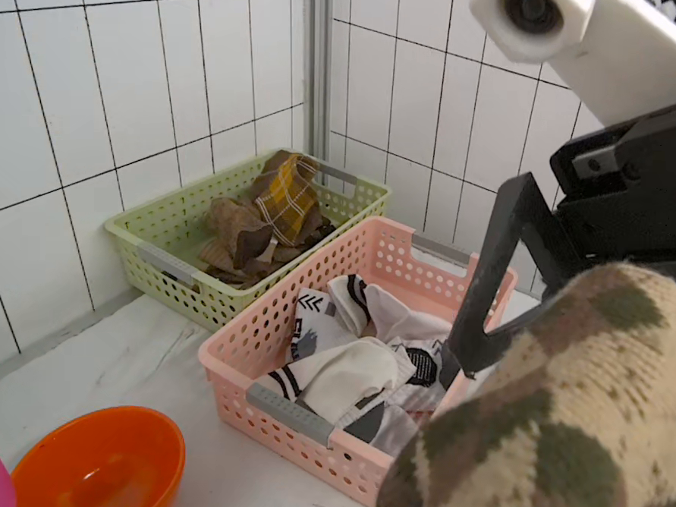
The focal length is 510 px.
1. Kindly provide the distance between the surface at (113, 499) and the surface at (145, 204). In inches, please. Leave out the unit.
13.0
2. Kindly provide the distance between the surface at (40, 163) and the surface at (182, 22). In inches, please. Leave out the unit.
8.2
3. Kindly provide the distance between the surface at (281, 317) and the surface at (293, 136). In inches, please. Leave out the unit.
14.9
